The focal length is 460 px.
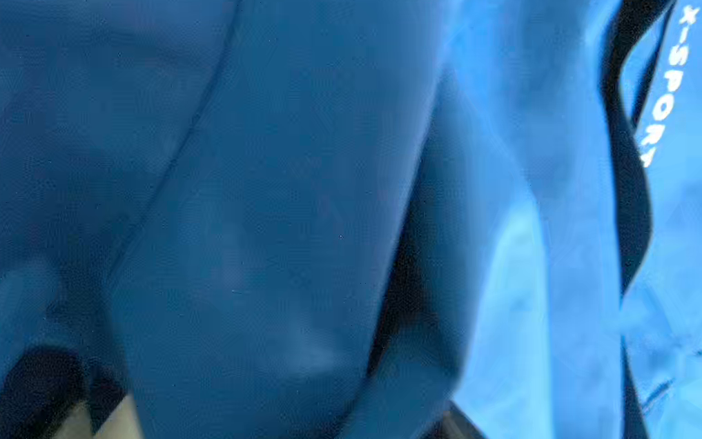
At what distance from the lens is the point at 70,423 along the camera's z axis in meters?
0.078

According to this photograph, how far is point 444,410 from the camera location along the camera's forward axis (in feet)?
0.292

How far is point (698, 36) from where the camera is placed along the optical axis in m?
0.191

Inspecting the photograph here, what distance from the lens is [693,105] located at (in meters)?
0.206
